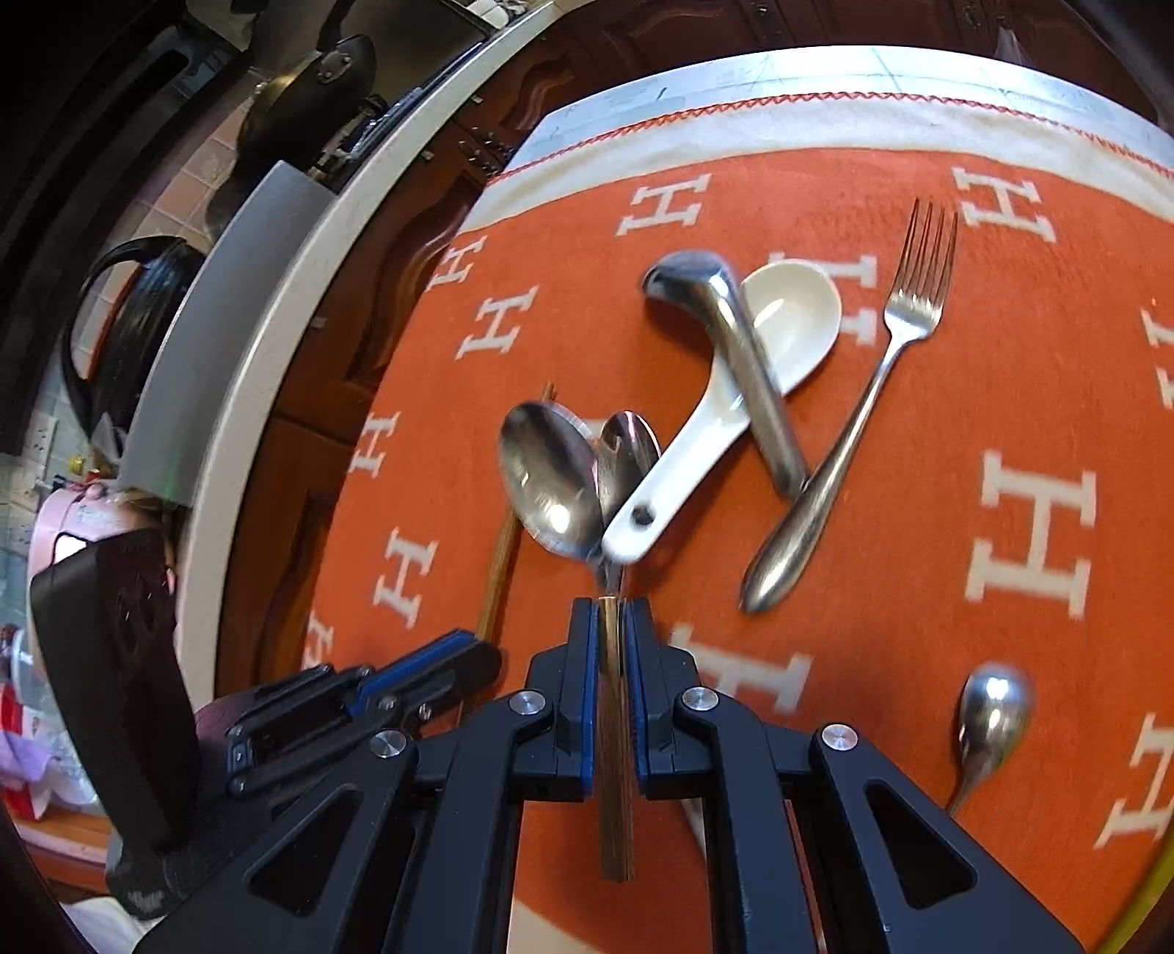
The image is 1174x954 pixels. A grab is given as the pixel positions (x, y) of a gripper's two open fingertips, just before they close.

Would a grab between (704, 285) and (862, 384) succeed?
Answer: No

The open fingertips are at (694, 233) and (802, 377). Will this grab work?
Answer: No

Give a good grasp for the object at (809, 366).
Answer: [[684, 375], [863, 282]]

